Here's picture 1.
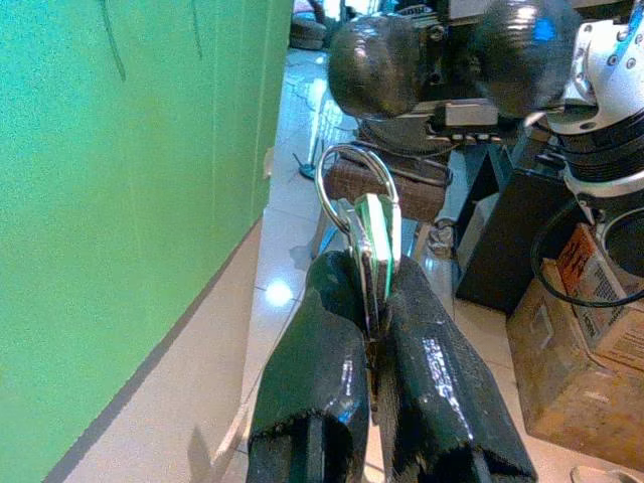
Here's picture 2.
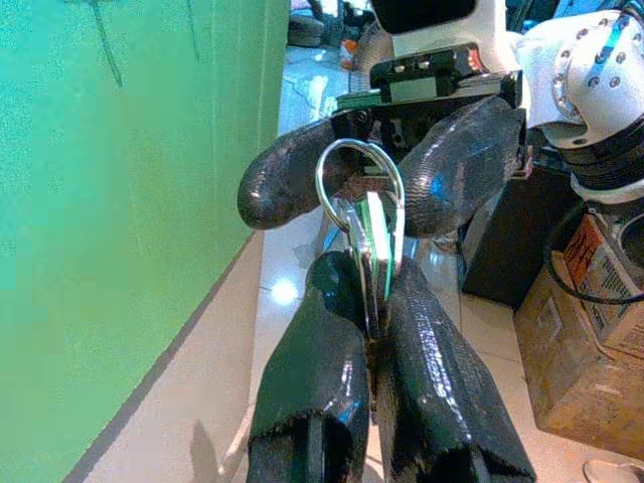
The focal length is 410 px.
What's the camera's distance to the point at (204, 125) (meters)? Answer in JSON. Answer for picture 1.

{"answer_m": 0.358}

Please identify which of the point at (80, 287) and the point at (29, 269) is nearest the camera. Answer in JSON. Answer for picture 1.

{"answer": "point at (29, 269)"}

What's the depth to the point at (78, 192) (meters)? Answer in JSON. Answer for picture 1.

{"answer_m": 0.235}

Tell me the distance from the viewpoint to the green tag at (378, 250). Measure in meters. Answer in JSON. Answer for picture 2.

{"answer_m": 0.080}

